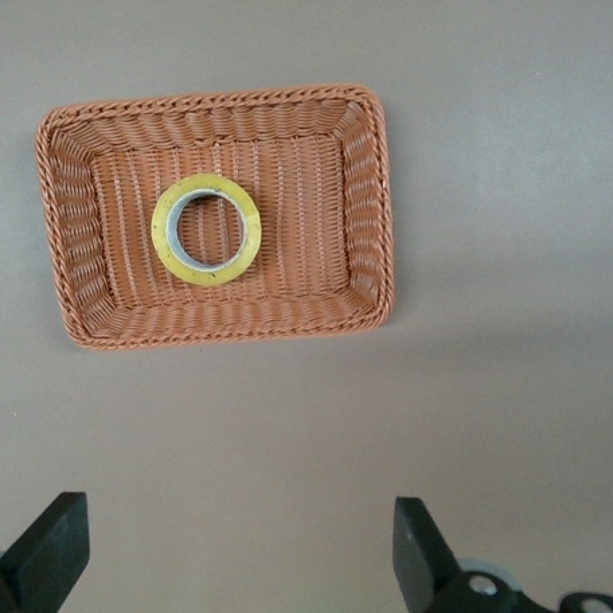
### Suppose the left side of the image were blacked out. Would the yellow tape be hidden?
yes

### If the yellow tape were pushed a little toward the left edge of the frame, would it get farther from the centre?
yes

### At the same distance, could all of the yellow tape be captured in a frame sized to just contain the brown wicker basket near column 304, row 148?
yes

